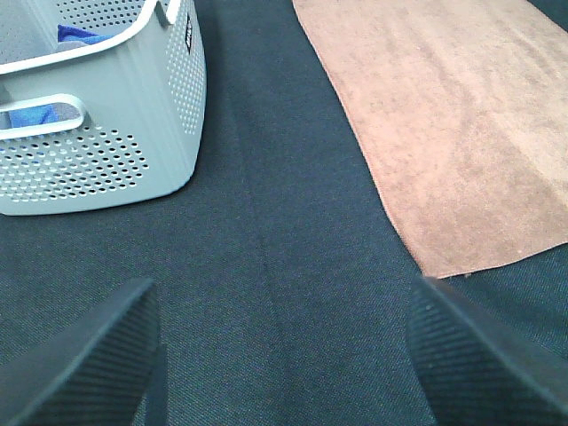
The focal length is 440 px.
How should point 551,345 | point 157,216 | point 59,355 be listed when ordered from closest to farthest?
point 59,355 → point 551,345 → point 157,216

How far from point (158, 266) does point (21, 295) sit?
129 millimetres

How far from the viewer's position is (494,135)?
0.485 metres

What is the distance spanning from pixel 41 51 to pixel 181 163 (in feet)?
1.040

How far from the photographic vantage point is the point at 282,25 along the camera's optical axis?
0.674 m

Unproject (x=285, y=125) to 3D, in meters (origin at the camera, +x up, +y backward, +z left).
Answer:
(0.082, -0.529, -0.004)

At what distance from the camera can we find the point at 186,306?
1.282ft

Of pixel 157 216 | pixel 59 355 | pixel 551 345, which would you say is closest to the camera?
pixel 59 355

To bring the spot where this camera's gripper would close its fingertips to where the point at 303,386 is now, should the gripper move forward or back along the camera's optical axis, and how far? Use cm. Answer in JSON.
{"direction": "forward", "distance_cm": 21.7}

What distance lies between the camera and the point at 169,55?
40.6 cm

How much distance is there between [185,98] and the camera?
0.451 metres

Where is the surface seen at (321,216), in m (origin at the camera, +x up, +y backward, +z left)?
(-0.023, -0.438, -0.039)

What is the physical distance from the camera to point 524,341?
0.086m

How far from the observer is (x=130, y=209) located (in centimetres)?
46.9

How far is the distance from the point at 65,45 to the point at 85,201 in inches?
11.36

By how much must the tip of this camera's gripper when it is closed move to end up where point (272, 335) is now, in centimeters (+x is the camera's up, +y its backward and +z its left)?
(-8.7, -24.5, 0.8)

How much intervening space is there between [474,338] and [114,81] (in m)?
0.330

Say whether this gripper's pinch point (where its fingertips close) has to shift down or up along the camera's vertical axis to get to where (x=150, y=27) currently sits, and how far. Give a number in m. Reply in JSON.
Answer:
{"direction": "up", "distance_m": 0.165}

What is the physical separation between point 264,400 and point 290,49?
18.46 inches

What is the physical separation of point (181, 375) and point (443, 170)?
1.051 ft

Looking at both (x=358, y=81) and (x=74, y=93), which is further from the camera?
(x=358, y=81)

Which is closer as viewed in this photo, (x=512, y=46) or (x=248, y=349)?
(x=248, y=349)

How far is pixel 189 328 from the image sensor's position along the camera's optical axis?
1.237ft

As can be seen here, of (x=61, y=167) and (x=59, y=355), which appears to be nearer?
(x=59, y=355)

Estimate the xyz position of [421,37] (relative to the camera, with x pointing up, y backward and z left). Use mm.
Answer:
(218, -616, -194)

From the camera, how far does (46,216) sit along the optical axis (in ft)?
1.559

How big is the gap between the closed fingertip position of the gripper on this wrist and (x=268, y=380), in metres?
0.250
